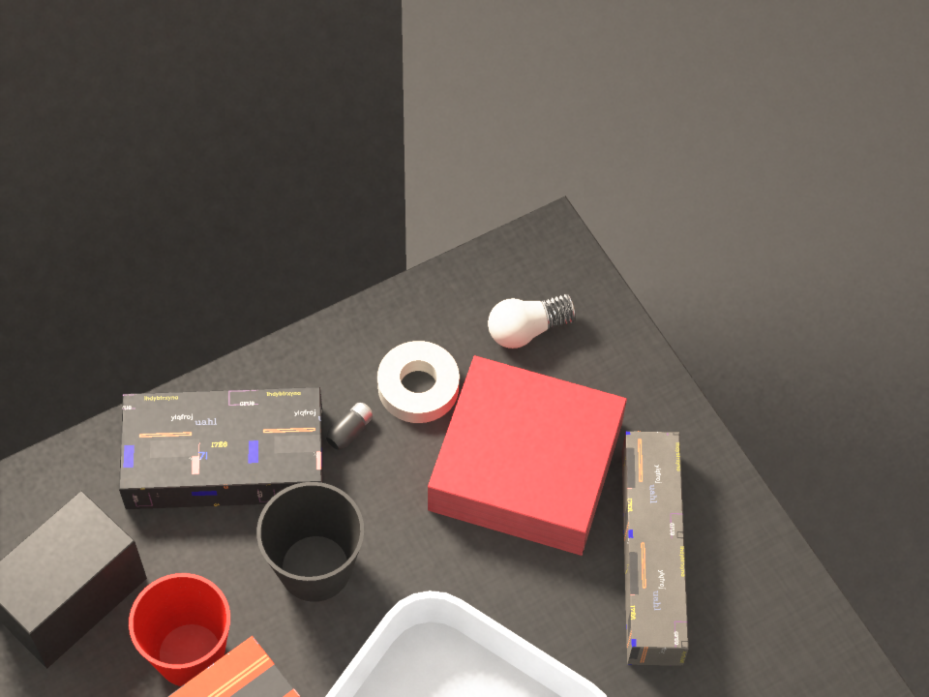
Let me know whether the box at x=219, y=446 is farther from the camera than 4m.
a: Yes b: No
b: No
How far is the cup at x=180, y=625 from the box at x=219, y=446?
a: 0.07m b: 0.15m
b: 0.15m
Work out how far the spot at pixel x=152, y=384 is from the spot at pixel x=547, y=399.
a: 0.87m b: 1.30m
a: 0.87m
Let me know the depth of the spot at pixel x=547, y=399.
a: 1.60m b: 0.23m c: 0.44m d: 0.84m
a: 1.60m
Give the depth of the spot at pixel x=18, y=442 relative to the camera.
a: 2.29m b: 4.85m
a: 2.29m
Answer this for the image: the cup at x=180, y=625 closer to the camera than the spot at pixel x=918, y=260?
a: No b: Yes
b: Yes
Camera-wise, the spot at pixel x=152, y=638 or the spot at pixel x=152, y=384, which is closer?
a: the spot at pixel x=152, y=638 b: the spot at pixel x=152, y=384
a: the spot at pixel x=152, y=638
